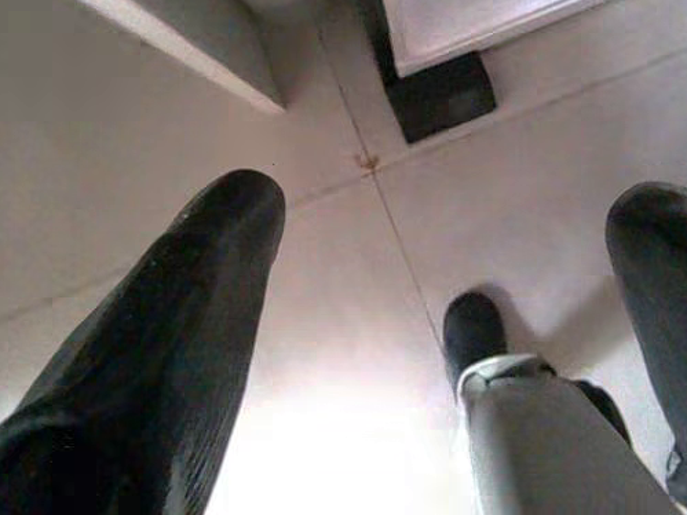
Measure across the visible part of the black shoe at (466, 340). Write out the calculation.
Actual span: about 6.6 cm
Edges: (444, 344), (504, 335)
Apparent span = sqrt((504 - 444)^2 + (344 - 335)^2) = 61 px
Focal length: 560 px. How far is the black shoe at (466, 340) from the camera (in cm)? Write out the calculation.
Depth = focal length * actual span / apparent span = 560 * 6.6 / 61 = 60.6 cm
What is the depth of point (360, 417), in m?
0.63
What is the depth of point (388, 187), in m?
0.64
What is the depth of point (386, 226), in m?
0.64
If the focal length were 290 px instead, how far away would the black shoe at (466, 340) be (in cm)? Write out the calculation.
Depth = focal length * actual span / apparent span = 290 * 6.6 / 61 = 31.4 cm
